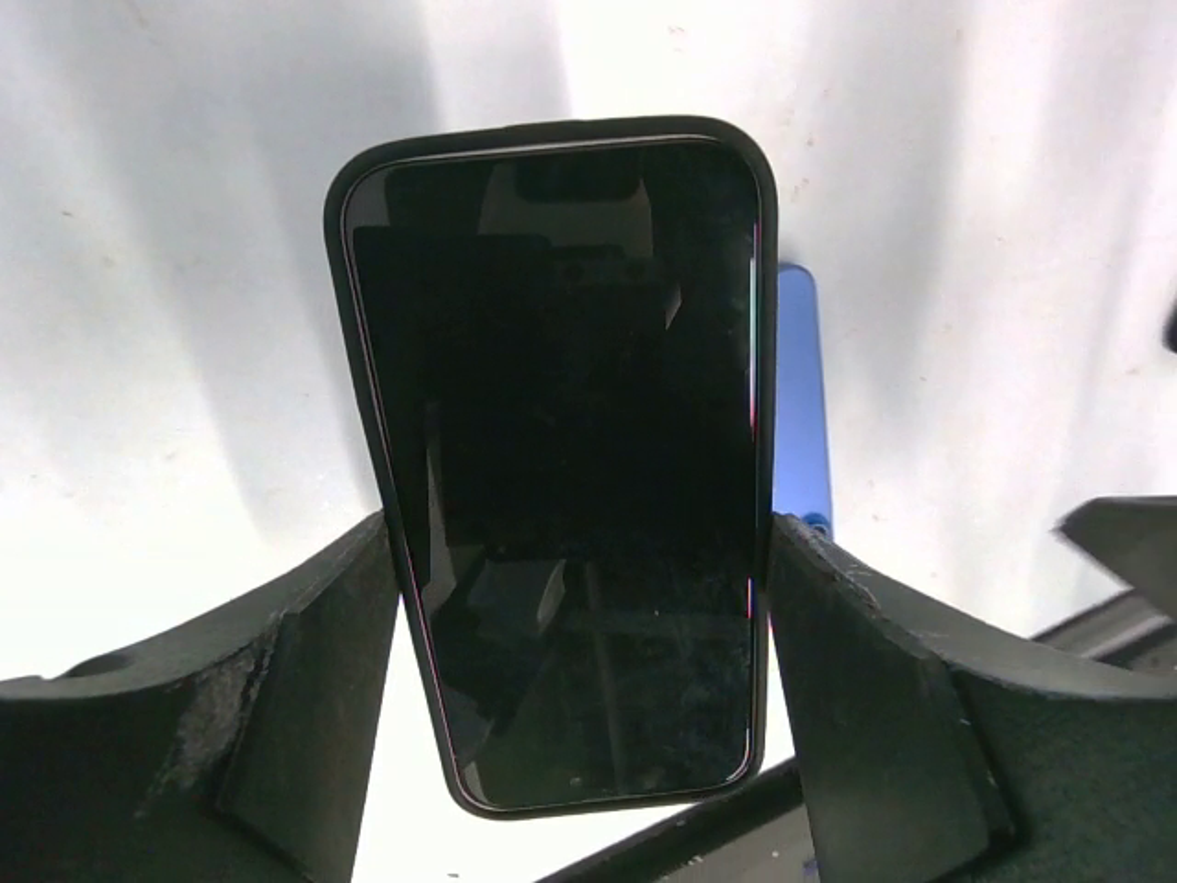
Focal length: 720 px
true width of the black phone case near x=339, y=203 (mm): 77
